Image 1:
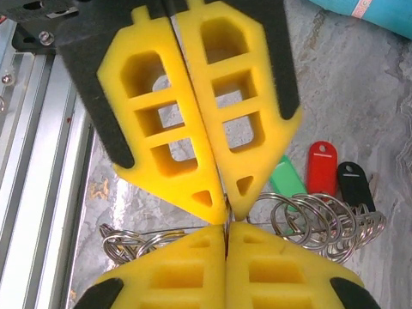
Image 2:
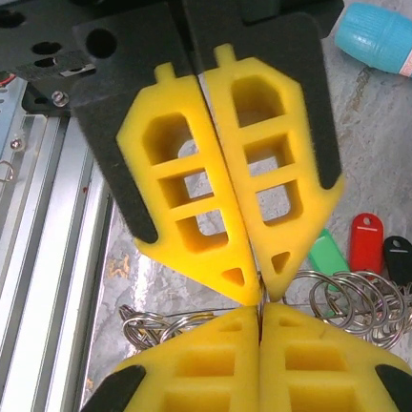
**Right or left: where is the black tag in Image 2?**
Right

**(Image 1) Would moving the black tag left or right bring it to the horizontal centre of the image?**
Left

